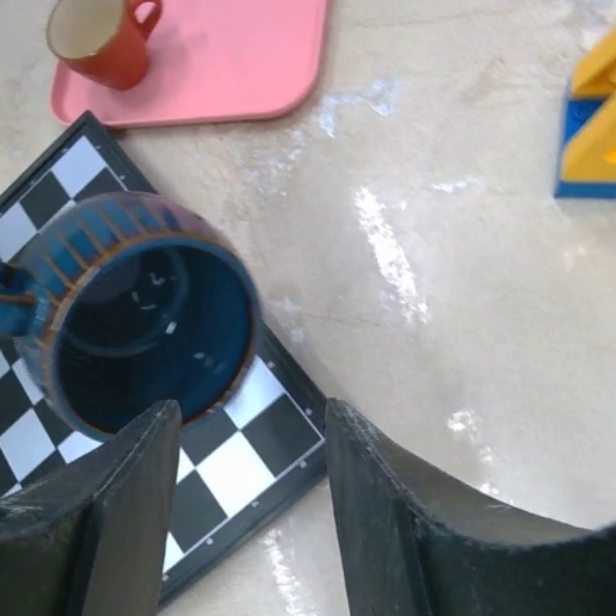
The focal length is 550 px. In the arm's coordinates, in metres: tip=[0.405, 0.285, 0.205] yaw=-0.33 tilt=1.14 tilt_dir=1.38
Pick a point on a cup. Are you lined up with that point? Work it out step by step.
Cup: at (98, 35)
Where the gripper would land if lowered straight down: (350, 449)
Offset right in the picture ≈ -0.149 m
Offset up in the picture ≈ 0.277 m
Picture right, in the arm's axes = (cos(yaw), sin(yaw)) = (cos(-0.33), sin(-0.33)) = (0.946, -0.324)
Picture up, in the arm's axes = (-sin(yaw), cos(yaw)) = (0.324, 0.946)
Move = offset right × picture right + offset up × picture up = -0.149 × (0.946, -0.324) + 0.277 × (0.324, 0.946) = (-0.051, 0.310) m
Goal = tip + move = (0.405, 0.285) + (-0.051, 0.310) = (0.354, 0.595) m
Length of the move = √((-0.051)² + 0.310²) = 0.314 m
Lined up (within 0.02 m)? 0.314 ≥ 0.02, so no
